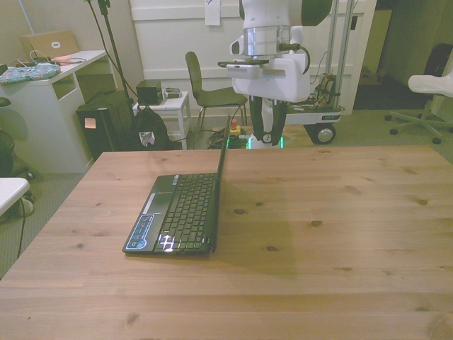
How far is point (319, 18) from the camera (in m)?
0.547
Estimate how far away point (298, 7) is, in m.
0.532
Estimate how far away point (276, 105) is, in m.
0.535
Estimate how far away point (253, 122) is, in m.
0.612
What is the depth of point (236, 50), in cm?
55.9
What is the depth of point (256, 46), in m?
0.496
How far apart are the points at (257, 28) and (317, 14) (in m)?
0.142
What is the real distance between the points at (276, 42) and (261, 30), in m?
0.033
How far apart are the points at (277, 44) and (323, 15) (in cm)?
13.9
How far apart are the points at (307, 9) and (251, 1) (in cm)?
12.8
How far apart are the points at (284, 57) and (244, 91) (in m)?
0.139
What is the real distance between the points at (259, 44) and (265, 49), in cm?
1.3
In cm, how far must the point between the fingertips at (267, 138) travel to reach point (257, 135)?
2.8
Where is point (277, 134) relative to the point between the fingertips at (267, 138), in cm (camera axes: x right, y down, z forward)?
1.4, -0.4, -4.1
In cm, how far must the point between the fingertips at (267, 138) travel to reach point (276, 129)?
5.1
